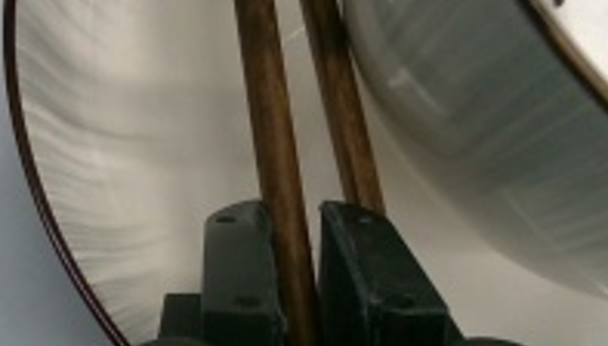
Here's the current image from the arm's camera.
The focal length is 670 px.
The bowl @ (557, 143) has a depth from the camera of eighty-six millimetres.
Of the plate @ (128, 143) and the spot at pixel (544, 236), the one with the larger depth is the plate @ (128, 143).
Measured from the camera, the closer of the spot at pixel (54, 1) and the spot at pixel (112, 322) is the spot at pixel (112, 322).
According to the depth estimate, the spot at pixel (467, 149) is ninety-eight millimetres from the camera.
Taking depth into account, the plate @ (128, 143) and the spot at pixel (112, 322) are forty-six millimetres apart.
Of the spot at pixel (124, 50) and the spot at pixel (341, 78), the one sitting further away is the spot at pixel (124, 50).
